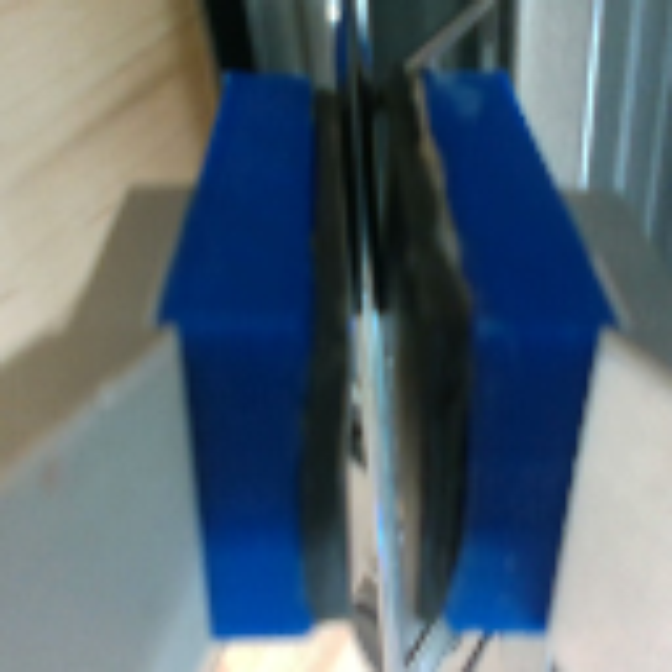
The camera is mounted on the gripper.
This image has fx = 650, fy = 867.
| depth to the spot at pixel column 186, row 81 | 6.6 inches. |
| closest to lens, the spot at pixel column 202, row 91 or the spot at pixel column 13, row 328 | The spot at pixel column 13, row 328. |
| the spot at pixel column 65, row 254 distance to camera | 6.0 inches. |
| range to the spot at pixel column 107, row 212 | 6.2 inches. |
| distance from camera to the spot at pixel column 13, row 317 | 5.8 inches. |
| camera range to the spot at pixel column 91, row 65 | 5.8 inches. |
